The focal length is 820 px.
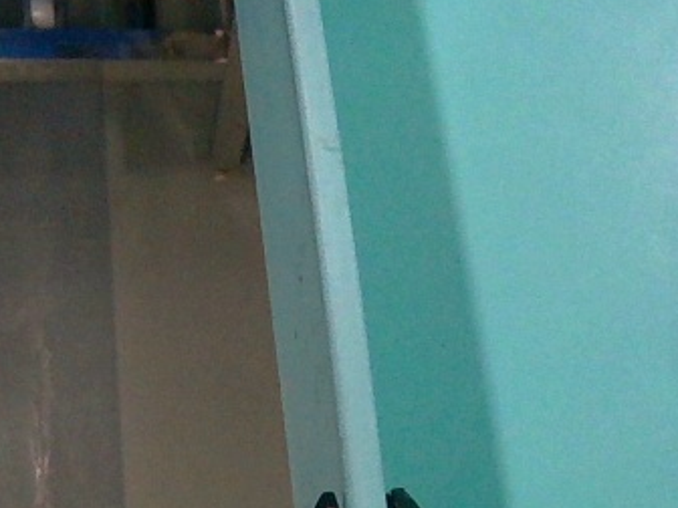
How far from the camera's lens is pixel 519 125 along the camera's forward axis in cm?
20.8

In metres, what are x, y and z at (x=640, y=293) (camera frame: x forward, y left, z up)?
(0.203, -0.073, -0.010)

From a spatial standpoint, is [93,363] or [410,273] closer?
[410,273]

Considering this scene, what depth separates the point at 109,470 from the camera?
89.9 cm

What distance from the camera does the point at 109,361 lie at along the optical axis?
3.102 feet

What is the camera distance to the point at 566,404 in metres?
0.19

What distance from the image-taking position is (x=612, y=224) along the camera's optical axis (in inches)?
8.13

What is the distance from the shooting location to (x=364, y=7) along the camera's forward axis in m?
0.21

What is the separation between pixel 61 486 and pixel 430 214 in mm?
809

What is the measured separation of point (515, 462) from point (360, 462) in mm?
115

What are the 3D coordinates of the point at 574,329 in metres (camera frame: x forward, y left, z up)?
(0.197, -0.055, -0.018)

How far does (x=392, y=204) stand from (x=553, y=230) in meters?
0.04

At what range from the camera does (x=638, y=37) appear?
0.22 metres

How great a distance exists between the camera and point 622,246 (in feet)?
0.67

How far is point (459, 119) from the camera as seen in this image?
205 mm

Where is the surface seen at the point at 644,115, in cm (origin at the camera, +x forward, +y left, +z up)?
(21.5, -7.6, 3.4)

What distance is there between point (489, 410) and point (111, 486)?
0.80m

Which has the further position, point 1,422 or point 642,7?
point 1,422

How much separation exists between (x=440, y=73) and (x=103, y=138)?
91.0 centimetres

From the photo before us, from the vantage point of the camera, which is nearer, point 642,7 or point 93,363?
point 642,7

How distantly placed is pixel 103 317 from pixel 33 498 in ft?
0.74
